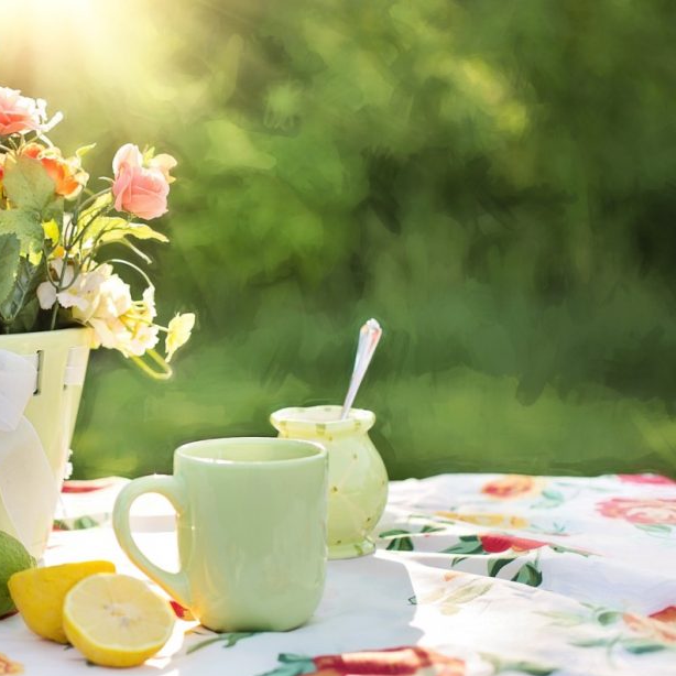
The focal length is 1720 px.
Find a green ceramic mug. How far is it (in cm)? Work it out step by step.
Pixel: (241, 530)
Endpoints: (196, 443), (289, 630)
Span in pixels = √((289 - 196)² + (630 - 443)²) = 209 px
Physical span ≈ 11.6 cm
Distance from the camera = focal length × physical span / span in pixels = 1720 × 11.6 / 209 = 95.5 cm
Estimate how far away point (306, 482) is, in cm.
94.7
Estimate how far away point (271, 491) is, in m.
0.939
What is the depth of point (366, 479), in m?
1.095
